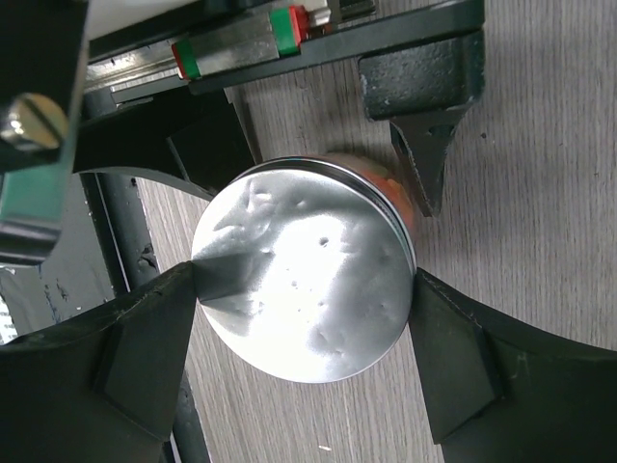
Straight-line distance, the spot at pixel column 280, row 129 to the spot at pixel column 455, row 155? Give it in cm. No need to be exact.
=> 9 centimeters
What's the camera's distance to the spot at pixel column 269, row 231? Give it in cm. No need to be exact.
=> 13 centimeters
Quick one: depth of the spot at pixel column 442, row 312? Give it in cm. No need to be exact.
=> 10 centimeters
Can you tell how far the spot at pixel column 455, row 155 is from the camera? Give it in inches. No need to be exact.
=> 7 inches
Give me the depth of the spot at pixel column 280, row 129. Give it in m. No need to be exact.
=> 0.20 meters
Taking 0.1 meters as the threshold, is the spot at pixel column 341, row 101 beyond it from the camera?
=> Yes
